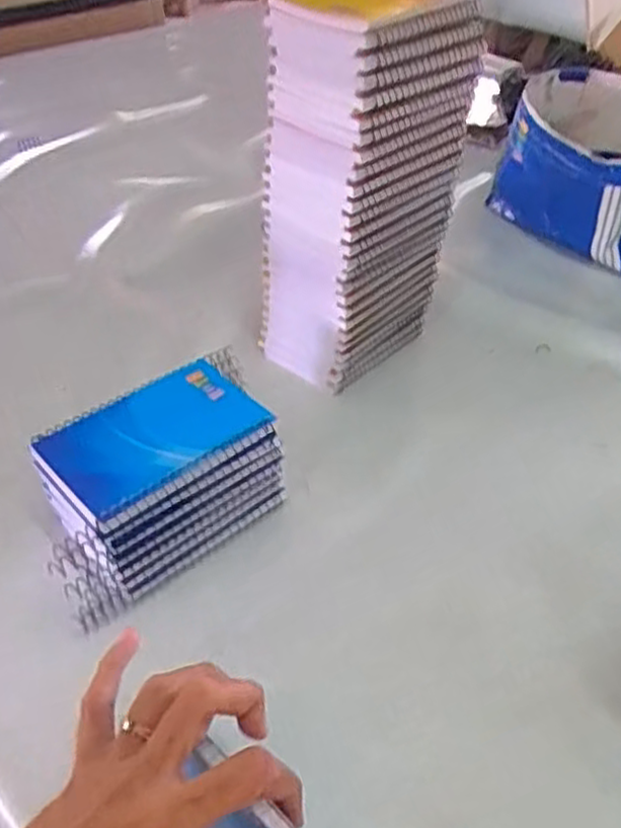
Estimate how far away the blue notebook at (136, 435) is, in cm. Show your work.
Opposite edges: (60, 494), (239, 385)
Real span ≈ 12.9 cm
Apparent span = √((239 − 60)² + (494 − 385)²) = 210 px
Focal length ≈ 740 px
Distance from the camera = focal length × real span ÷ apparent span = 740 × 12.9 ÷ 210 = 45.5 cm
